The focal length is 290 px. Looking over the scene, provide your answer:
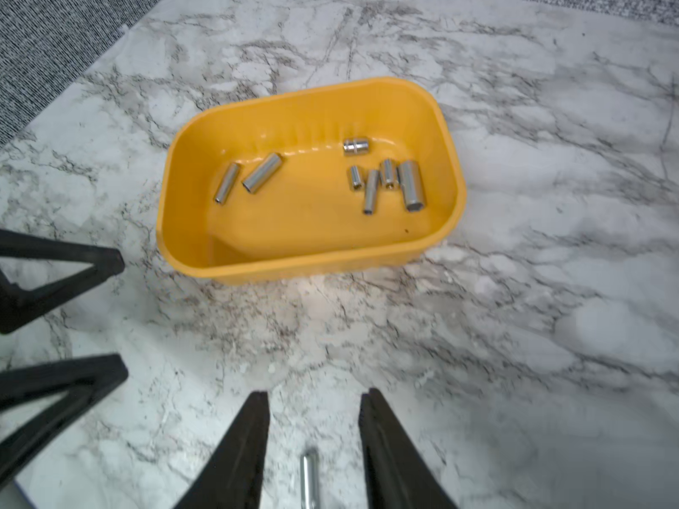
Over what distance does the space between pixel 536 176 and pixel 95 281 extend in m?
0.382

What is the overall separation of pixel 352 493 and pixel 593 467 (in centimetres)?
16.4

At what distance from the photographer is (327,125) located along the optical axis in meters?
0.296

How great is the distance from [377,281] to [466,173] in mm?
144

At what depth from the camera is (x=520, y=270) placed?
26.5 cm

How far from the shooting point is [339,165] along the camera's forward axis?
12.21 inches

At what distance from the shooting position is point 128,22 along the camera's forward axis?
1.500 feet

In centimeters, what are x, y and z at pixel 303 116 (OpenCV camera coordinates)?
(-3.8, -13.1, 28.5)

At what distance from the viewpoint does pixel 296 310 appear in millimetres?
260

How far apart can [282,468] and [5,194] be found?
46.8cm

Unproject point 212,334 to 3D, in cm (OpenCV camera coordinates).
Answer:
(-11.8, 6.8, 25.5)

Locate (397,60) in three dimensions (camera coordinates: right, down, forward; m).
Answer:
(0.074, -0.239, 0.377)

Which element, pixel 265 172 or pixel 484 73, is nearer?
pixel 265 172

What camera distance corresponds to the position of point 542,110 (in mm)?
331

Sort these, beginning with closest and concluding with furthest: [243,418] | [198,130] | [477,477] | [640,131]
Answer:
[243,418], [477,477], [198,130], [640,131]

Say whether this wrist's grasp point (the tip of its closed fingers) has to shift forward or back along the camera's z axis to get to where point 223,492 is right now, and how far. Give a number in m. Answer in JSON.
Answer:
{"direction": "back", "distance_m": 0.038}

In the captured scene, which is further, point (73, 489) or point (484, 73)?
point (484, 73)

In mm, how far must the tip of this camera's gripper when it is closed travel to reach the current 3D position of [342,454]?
153

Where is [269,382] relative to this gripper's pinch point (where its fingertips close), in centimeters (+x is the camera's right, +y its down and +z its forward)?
(-5.2, 5.2, 14.2)

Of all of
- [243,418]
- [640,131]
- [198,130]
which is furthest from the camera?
[640,131]

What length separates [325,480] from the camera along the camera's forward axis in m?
0.213

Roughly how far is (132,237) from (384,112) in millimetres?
299

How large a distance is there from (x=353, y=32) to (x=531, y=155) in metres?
0.286

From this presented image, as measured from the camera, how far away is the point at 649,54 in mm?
349

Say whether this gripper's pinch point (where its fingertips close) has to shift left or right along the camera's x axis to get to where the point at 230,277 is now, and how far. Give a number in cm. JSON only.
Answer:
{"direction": "left", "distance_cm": 7.7}

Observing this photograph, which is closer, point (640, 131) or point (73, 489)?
point (73, 489)

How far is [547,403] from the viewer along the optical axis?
22.7cm
